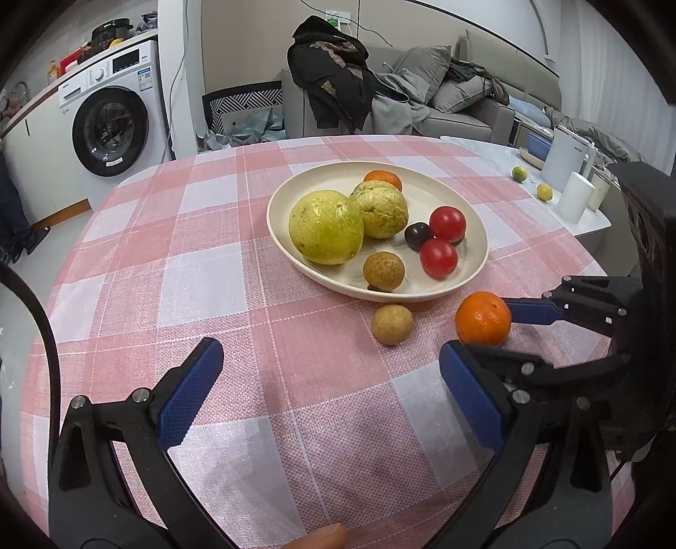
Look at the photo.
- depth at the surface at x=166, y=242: 21.7 cm
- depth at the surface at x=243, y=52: 115.9 cm
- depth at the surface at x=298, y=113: 104.1 cm
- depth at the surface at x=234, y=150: 38.2 cm
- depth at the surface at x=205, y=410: 11.8 cm
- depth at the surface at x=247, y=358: 14.5 cm
